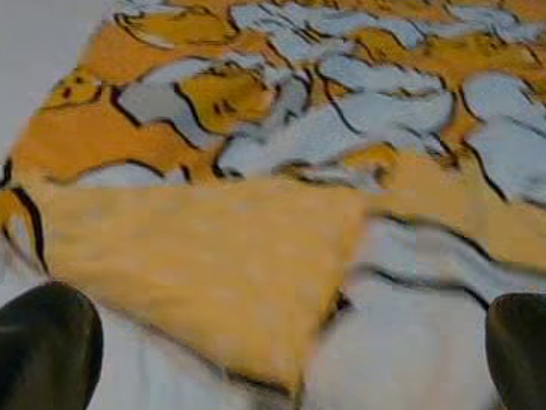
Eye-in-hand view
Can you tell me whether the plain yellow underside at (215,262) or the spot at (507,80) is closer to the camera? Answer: The plain yellow underside at (215,262).
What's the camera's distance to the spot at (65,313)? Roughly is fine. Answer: About 9 cm.
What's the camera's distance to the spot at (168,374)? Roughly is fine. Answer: About 27 cm.
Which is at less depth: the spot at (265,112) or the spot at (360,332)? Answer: The spot at (360,332).
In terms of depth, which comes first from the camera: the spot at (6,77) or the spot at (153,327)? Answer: The spot at (153,327).
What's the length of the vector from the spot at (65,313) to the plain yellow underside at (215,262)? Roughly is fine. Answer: About 23 cm.
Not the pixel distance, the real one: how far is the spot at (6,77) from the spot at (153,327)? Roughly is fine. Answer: About 37 cm.
